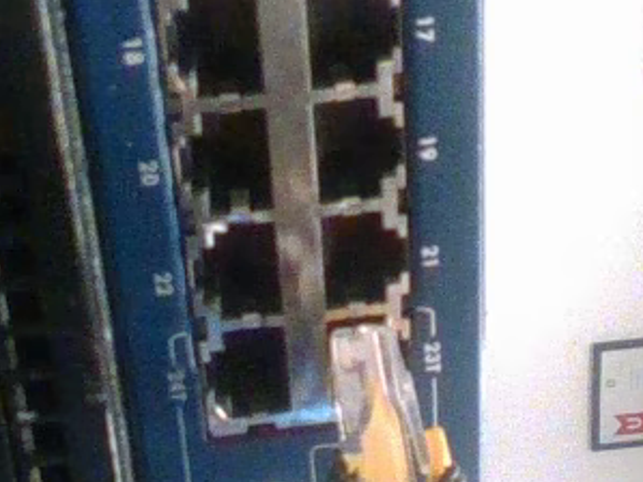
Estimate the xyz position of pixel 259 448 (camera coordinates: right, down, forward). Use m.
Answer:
(-0.008, 0.026, 0.166)

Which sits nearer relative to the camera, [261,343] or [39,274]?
[39,274]

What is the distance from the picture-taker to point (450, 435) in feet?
0.550

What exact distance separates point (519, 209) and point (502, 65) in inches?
25.45

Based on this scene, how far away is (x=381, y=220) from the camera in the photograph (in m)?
0.157

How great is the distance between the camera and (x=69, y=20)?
137mm

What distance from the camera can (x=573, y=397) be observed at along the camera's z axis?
5.336m

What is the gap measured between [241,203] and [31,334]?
0.027 meters

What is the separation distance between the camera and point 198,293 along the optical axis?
0.511 feet

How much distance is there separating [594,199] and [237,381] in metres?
4.706

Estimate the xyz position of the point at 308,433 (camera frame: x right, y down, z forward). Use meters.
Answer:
(-0.002, 0.024, 0.166)

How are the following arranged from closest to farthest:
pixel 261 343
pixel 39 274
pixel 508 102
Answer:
1. pixel 39 274
2. pixel 261 343
3. pixel 508 102

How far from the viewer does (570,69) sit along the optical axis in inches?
172.46

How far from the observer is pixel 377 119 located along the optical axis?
0.150 meters

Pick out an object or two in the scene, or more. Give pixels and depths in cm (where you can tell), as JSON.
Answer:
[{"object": "blue switch", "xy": [102, 89], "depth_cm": 14.1}, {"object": "clear plug", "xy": [366, 375]}]

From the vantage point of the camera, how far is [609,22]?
422.7 cm

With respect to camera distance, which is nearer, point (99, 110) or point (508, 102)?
point (99, 110)
